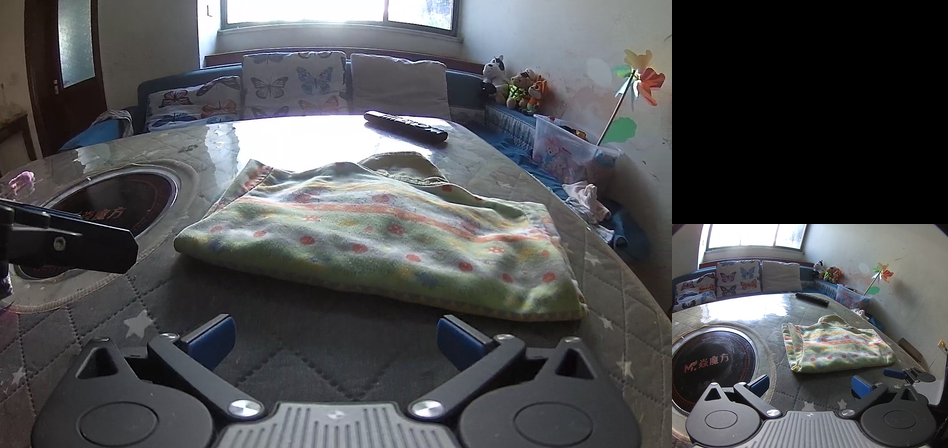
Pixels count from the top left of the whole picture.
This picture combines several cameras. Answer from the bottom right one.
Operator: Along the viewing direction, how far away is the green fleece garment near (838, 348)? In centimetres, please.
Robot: 28.4 cm.
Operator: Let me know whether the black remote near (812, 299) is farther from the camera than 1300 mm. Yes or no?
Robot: No.
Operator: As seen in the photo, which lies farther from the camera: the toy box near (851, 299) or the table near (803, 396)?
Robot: The toy box.
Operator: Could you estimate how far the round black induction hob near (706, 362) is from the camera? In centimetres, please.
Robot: 19.8 cm.
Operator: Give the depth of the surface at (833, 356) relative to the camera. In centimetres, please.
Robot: 25.6 cm.
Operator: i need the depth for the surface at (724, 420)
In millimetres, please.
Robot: 44 mm.
